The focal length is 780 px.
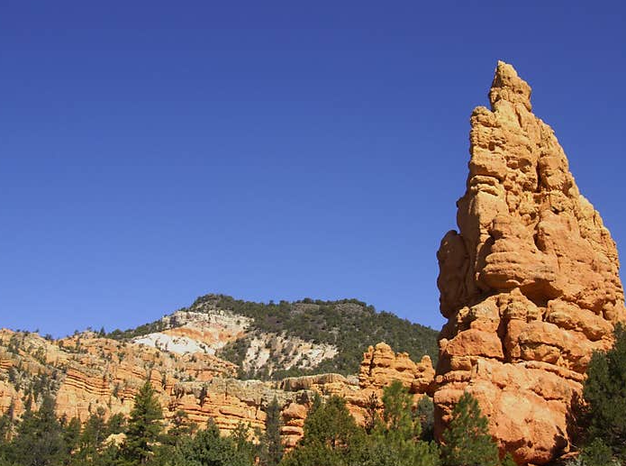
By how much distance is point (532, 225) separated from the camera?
43.8 metres

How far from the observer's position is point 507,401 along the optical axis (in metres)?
37.3

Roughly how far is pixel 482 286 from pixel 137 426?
75.9 feet

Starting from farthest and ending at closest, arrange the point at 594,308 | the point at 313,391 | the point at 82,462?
1. the point at 313,391
2. the point at 82,462
3. the point at 594,308

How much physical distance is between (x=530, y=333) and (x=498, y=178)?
974 cm

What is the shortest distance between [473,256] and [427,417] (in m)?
13.0

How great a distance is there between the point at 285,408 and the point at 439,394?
32.3 metres

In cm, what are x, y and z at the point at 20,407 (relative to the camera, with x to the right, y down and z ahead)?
(-2938, 1754, 7789)

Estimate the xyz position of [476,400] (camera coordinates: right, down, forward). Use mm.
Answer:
(7650, 7823, 36648)

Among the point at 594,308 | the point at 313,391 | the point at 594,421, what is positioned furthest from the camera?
the point at 313,391

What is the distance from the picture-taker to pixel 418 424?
41125mm

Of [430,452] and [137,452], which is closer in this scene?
[430,452]

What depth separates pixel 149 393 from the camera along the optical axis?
5151cm

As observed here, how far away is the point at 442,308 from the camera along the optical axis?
4724 centimetres

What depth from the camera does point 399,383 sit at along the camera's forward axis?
4296 cm

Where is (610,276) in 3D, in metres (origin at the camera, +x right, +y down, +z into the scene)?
(16.51, 2.40, 43.80)

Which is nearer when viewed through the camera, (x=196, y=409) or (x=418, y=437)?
(x=418, y=437)

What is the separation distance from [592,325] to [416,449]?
1241 cm

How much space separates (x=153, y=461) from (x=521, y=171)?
91.5ft

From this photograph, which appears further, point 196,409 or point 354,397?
point 196,409

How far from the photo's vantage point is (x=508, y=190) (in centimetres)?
4469

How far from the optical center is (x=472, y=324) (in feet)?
133

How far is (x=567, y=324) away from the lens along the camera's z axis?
40275 millimetres
